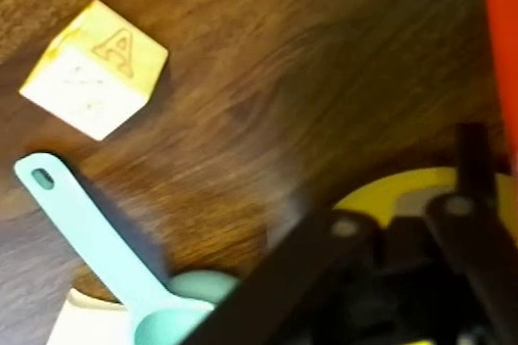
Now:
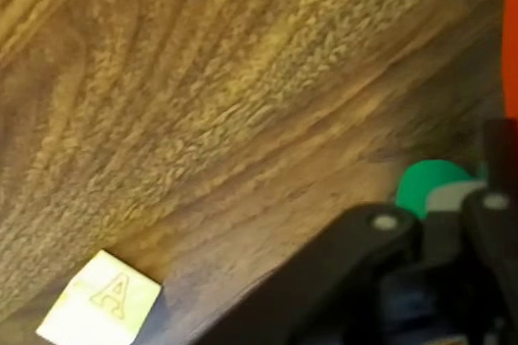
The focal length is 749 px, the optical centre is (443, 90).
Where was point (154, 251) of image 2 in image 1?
[164, 3]
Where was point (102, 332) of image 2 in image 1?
[104, 94]
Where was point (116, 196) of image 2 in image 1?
out of view
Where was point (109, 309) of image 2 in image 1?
[115, 65]
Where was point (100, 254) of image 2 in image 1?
[95, 5]
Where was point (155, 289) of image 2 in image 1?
[162, 53]
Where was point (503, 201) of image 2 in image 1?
on the gripper
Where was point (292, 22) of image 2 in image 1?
out of view
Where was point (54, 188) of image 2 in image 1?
out of view
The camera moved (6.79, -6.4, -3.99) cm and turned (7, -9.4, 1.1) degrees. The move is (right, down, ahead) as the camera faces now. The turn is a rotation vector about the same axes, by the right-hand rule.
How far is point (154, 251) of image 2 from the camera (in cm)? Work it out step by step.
Same point in image 1: (164, 3)
Lens distortion: small
Without the rotation = (164, 3) rotated by (-7, 9.4, -1.1) degrees = (298, 101)
Shift in y = 101 − 251 = -150 px
Pixels from centre = 101 − 90 = 11 px
Depth = (focal length × move down − pixels from centre × move ahead) / shift = (749 × (-6.4) − 11 × (-3.99)) / (-150) = (-4793.6 − (-43.89)) / (-150) = -4749.71 / (-150) = 31.7 cm
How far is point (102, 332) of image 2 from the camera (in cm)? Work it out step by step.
Same point in image 1: (104, 94)
Lens distortion: small
Without the rotation = (104, 94) rotated by (-7, 9.4, -1.1) degrees = (242, 188)
Shift in y = 188 − 332 = -144 px
Pixels from centre = 188 − 90 = 98 px
Depth = (focal length × move down − pixels from centre × move ahead) / shift = (749 × (-6.4) − 98 × (-3.99)) / (-144) = (-4793.6 − (-391.02)) / (-144) = -4402.58 / (-144) = 30.6 cm
